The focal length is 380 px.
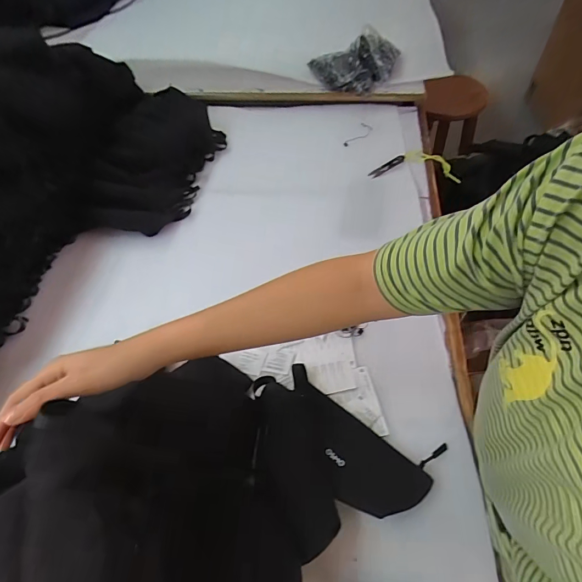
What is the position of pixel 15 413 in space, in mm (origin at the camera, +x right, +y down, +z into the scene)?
(-220, 98, 307)

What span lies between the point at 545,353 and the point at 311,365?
34.3 cm

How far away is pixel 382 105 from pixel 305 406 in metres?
0.78

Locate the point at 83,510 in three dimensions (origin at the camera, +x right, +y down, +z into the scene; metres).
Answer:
(-0.127, 0.134, 0.235)

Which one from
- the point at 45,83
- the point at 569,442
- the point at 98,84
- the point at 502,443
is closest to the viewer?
the point at 569,442

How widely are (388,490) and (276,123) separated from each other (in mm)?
908

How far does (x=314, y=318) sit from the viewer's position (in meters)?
0.38

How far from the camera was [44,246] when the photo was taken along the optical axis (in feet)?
2.32

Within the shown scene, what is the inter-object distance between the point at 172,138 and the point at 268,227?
28.6 centimetres

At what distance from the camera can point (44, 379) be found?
34.4 cm

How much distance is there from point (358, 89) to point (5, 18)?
1.18 meters

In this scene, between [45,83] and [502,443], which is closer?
[502,443]

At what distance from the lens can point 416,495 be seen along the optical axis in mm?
436

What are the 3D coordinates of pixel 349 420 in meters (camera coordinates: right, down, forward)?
(0.078, 0.171, 0.509)

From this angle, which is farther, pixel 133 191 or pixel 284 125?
pixel 284 125

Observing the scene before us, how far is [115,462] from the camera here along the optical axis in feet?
1.04

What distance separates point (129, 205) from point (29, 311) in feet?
0.84

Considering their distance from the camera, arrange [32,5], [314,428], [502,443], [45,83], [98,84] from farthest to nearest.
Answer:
[32,5], [98,84], [45,83], [314,428], [502,443]

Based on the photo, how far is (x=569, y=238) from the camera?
0.735 ft

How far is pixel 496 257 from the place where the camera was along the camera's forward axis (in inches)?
10.37

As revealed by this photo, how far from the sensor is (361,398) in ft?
1.75

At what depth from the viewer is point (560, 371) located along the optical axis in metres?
0.25

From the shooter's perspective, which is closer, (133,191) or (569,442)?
(569,442)
